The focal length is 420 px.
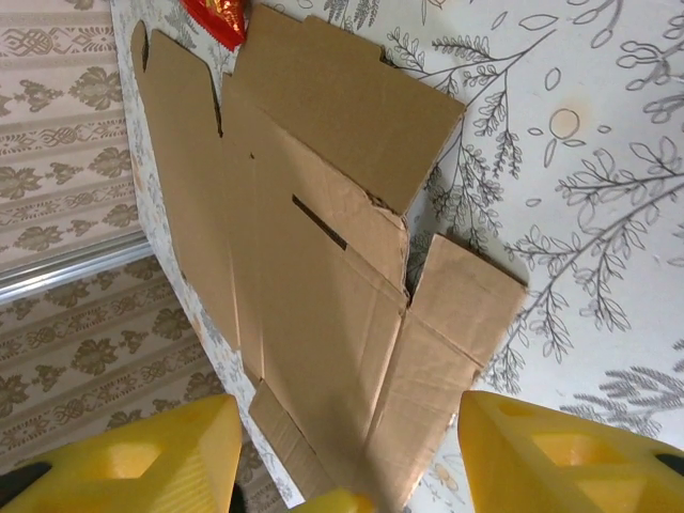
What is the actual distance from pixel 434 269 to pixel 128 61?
18.50 inches

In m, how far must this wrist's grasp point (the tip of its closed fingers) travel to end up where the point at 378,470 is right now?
0.246

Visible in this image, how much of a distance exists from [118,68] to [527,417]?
2.068ft

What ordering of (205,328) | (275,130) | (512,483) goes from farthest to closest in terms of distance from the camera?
(205,328), (275,130), (512,483)

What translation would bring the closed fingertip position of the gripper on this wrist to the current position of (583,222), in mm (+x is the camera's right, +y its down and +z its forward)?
(75, -46, 40)

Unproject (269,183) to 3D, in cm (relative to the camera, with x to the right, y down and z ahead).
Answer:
(-5.2, -5.0, 28.9)

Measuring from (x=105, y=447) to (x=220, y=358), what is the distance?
1.950 ft

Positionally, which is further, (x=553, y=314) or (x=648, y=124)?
(x=553, y=314)

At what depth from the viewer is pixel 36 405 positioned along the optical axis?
0.658m

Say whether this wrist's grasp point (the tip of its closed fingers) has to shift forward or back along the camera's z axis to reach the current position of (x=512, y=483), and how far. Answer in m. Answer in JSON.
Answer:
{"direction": "back", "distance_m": 0.026}

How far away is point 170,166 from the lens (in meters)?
0.467

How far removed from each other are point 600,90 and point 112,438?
0.473 feet

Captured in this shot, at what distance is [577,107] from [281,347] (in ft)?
1.035

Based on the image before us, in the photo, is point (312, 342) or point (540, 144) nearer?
point (540, 144)

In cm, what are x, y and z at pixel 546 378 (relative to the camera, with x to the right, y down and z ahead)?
(8.1, 4.9, 16.6)

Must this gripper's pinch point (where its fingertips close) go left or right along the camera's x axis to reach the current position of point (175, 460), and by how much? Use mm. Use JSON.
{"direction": "left", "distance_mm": 28}

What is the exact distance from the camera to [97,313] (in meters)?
0.758

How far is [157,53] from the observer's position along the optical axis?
378mm

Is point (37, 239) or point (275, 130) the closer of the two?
point (275, 130)

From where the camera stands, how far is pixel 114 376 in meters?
0.714

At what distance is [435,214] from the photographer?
0.600ft

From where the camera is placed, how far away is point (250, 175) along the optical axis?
0.309 meters

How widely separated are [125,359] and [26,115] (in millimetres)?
418

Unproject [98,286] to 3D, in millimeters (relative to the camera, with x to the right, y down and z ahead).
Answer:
(-466, 58, 784)

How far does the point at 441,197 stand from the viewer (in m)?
0.177

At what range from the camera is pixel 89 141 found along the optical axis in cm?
60.4

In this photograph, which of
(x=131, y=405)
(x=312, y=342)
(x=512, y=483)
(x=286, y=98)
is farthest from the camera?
(x=131, y=405)
